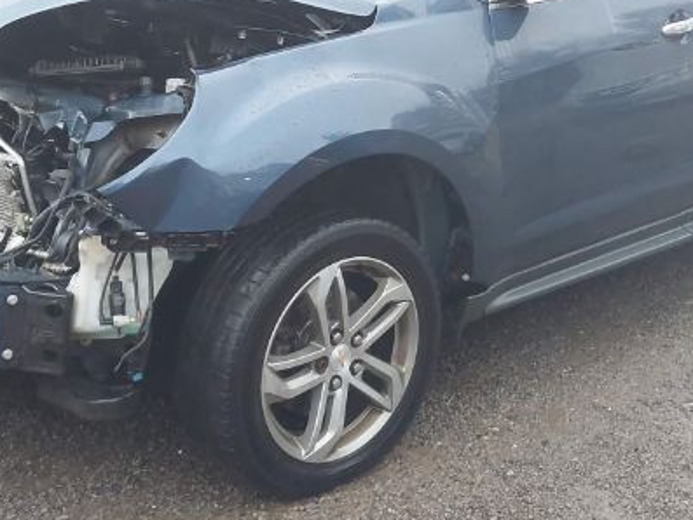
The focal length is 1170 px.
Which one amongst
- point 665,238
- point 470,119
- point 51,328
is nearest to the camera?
point 51,328

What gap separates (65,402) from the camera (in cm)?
306

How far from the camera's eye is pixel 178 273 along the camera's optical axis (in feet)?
10.4

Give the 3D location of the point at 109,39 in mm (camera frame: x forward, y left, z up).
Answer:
(3150, 643, 599)

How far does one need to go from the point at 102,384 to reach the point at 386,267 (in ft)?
2.76

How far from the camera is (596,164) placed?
12.7 ft

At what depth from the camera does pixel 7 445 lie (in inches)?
143

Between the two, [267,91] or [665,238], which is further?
[665,238]

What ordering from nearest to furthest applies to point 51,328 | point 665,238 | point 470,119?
point 51,328 < point 470,119 < point 665,238

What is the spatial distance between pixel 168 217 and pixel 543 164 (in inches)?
53.5

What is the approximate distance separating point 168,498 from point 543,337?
5.64 ft

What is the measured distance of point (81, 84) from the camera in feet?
10.6

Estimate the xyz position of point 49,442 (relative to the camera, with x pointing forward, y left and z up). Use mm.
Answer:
(3647, 901, -550)

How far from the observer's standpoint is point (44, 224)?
9.60 feet

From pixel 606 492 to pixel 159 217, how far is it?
5.02 ft

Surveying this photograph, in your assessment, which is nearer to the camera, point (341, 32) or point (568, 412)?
point (341, 32)

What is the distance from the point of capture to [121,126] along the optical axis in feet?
10.0

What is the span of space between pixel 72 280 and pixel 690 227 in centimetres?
252

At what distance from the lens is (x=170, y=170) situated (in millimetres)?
2826

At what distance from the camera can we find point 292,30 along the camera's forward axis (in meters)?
3.20

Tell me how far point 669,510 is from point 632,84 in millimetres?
1422

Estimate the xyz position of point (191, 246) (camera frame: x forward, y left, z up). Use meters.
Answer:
(2.95, 0.39, 0.03)
